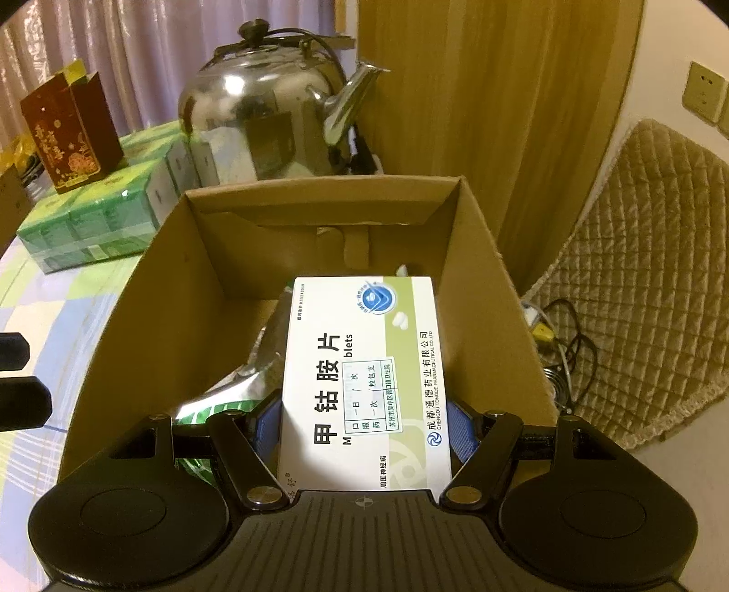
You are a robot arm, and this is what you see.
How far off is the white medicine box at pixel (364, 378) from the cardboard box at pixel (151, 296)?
It's about 152 millimetres.

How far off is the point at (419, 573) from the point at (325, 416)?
It's about 89 millimetres.

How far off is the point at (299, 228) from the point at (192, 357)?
It's about 131 millimetres.

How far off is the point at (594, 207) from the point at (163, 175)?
It's about 688 millimetres.

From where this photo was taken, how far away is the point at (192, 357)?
It's 244 millimetres away.

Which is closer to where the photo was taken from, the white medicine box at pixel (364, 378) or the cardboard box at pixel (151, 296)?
the white medicine box

